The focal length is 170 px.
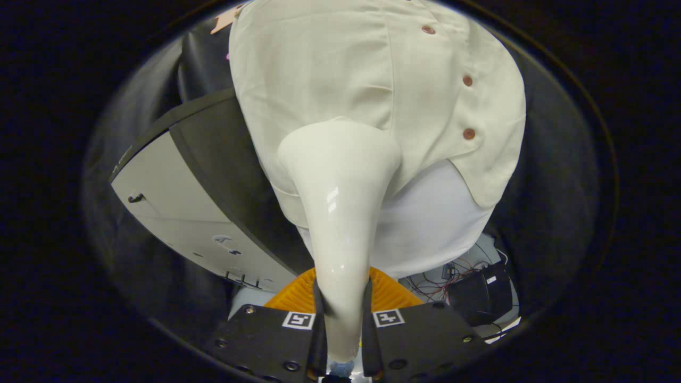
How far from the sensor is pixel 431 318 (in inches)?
2.11

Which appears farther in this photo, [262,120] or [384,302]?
[262,120]

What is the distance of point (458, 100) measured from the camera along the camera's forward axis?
14.1cm

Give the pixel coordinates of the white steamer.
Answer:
[340, 197]

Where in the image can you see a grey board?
(191, 213)

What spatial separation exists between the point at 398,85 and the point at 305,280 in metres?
0.21

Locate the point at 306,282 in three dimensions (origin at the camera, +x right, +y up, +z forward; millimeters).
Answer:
(-28, -72, 114)

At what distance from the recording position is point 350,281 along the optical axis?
99 mm

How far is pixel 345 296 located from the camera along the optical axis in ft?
0.31

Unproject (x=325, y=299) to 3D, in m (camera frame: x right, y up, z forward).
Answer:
(-0.012, -0.076, 0.096)

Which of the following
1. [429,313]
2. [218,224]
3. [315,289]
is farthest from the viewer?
[218,224]

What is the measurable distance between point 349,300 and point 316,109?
18.4cm

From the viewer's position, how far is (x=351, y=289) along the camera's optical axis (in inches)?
3.82

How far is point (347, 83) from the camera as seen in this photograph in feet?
0.43

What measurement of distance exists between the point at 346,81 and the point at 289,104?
61 mm

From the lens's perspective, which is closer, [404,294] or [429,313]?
[429,313]

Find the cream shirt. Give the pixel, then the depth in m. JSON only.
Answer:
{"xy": [329, 69], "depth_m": 0.120}

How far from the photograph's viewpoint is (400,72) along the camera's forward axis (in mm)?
120

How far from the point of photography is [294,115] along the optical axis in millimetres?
150

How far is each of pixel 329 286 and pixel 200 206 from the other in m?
0.22
